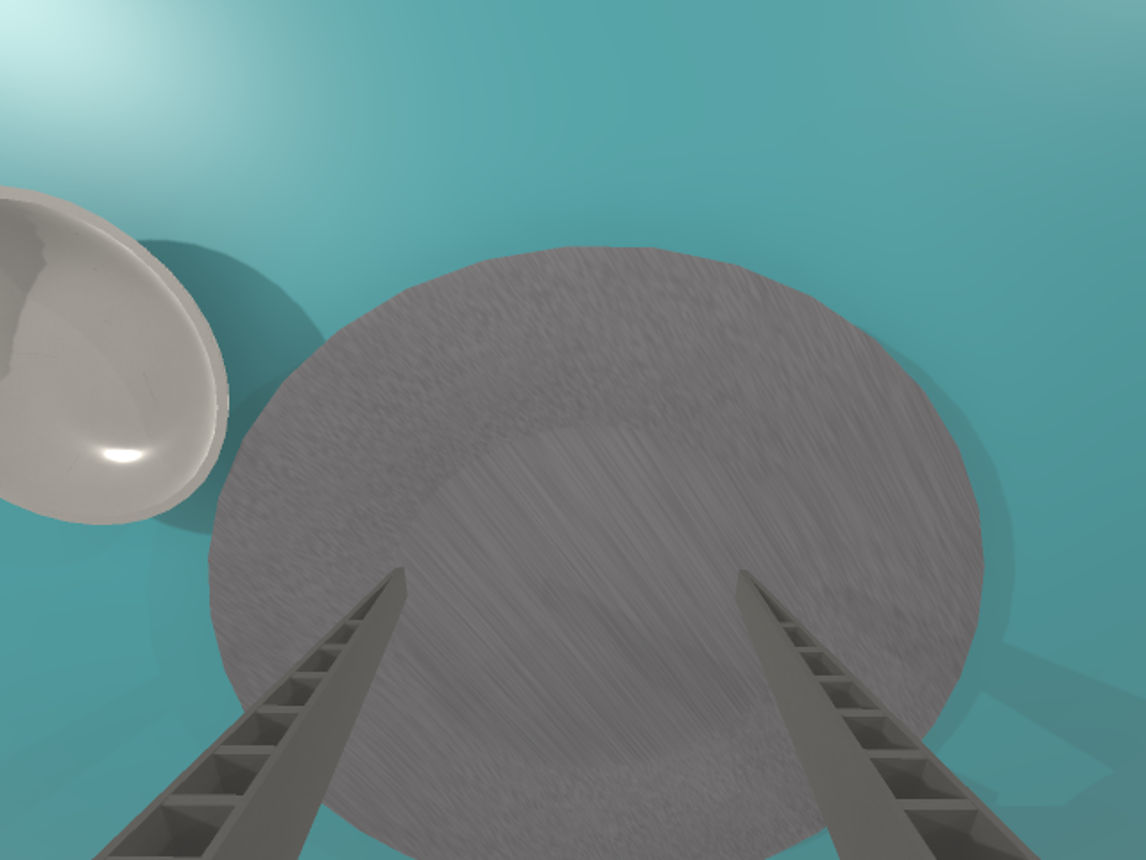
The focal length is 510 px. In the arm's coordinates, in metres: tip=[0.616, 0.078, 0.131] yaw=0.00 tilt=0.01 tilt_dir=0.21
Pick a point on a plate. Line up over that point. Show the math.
Plate: pixel (595, 550)
Spot straight below the gripper: (571, 526)
Error right in the image ≈ 0.008 m
Error up in the image ≈ -0.010 m
Image right, in the arm's axes = (cos(yaw), sin(yaw)) = (cos(0.00), sin(0.00)) = (1.000, 0.000)
Image up, in the arm's axes = (-sin(yaw), cos(yaw)) = (0.000, 1.000)
Move = error right · image right + error up · image up = 0.008 · (1.000, 0.000) + (-0.010) · (0.000, 1.000) = (0.008, -0.010) m
New position = tip + move = (0.616, 0.078) + (0.008, -0.010) = (0.624, 0.068) m
Distance to move = √(0.008² + (-0.010)²) = 0.013 m
Already lined up (within 0.02 m)? 0.013 < 0.02, so yes
